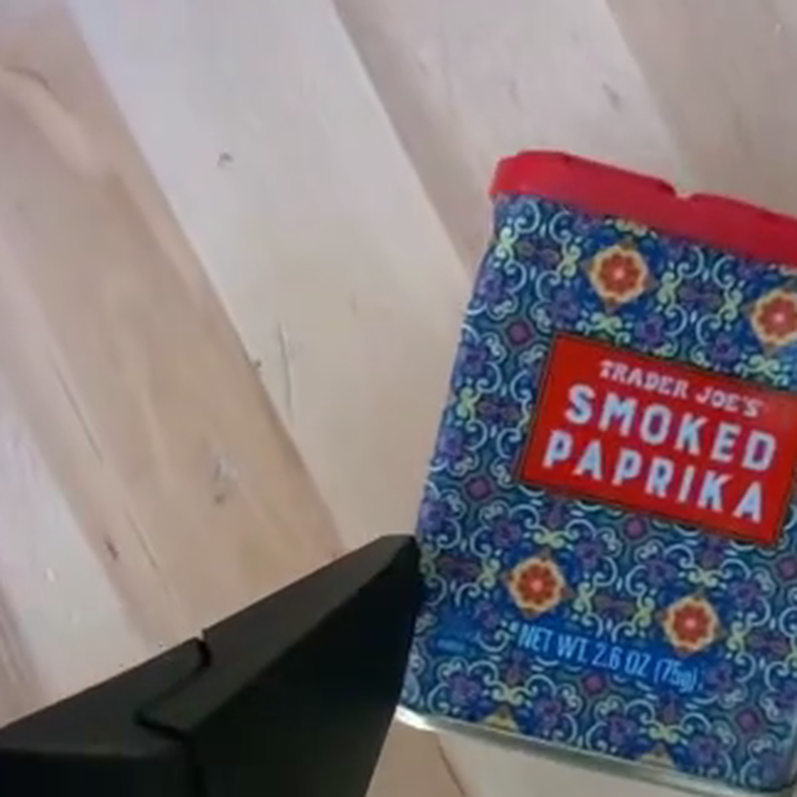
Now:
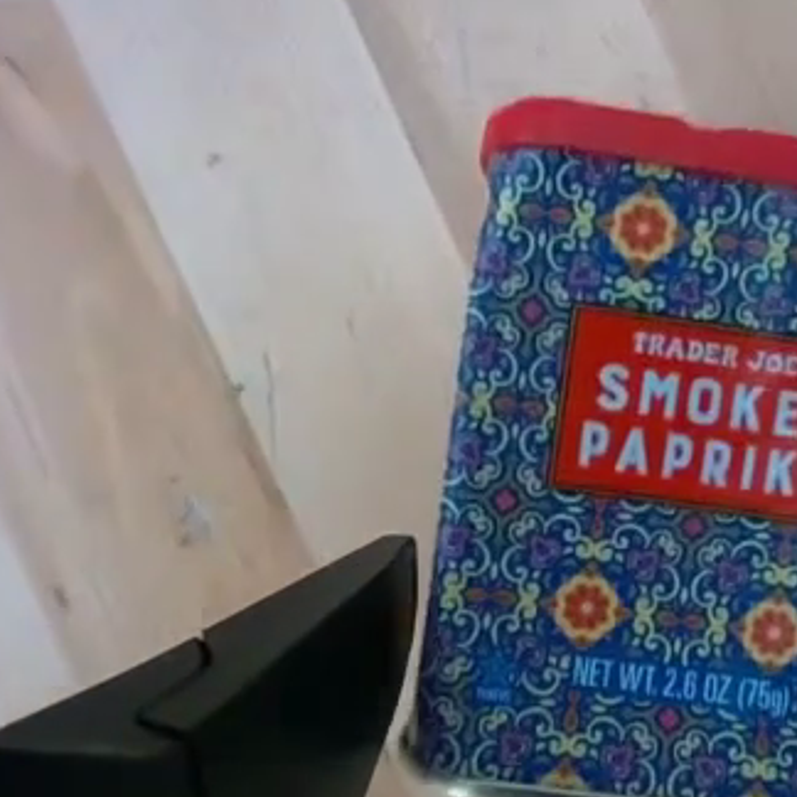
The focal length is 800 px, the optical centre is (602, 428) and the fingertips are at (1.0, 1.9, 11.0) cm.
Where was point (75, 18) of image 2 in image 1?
[94, 35]
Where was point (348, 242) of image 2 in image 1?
[348, 230]
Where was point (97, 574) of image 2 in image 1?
[141, 528]
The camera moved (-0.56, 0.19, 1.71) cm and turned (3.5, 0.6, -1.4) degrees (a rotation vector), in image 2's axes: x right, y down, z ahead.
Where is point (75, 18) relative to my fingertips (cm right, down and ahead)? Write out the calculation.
Match in image 1: (94, 35)
Lens distortion: small
Without the rotation = (94, 35) rotated by (-3.5, -0.6, 1.4) degrees = (106, 80)
Parallax in y = 80 - 18 = 62 px
Pixels from centre = 80 - 428 = -348 px
Depth = (focal length * move down - pixels from centre * move ahead) / parallax = (800 * 0.19 - (-348) * 1.71) / 62 = (152 - (-595.08)) / 62 = 747.08 / 62 = 12.0 cm
Right of the camera = (x - centre x) * depth / focal length = (75 - 602) * 12.0 / 800 = -7.9 cm
Down from the camera = (y - centre y) * depth / focal length = (18 - 428) * 12.0 / 800 = -6.2 cm
From the fingertips = (right, down, depth) - fingertips = (-7.9, -6.2, 12.0) - (1.0, 1.9, 11.0) = (-8.9, -8.1, 1.0) cm
If I closed now, would that point be between the fingertips? no
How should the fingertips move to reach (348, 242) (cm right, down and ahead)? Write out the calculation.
Match in image 1: (348, 230)
Lens distortion: small
Without the rotation = (348, 230) rotated by (-3.5, -0.6, 1.4) degrees = (346, 274)
Parallax in y = 274 - 242 = 32 px
Pixels from centre = 274 - 428 = -154 px
Depth = (focal length * move down - pixels from centre * move ahead) / parallax = (800 * 0.19 - (-154) * 1.71) / 32 = (152 - (-263.34)) / 32 = 415.34 / 32 = 13.0 cm
Right of the camera = (x - centre x) * depth / focal length = (348 - 602) * 13.0 / 800 = -4.1 cm
Down from the camera = (y - centre y) * depth / focal length = (242 - 428) * 13.0 / 800 = -3.0 cm
From the fingertips = (right, down, depth) - fingertips = (-4.1, -3.0, 13.0) - (1.0, 1.9, 11.0) = (-5.1, -4.9, 2.0) cm
If I closed now, would that point be between the fingertips? no
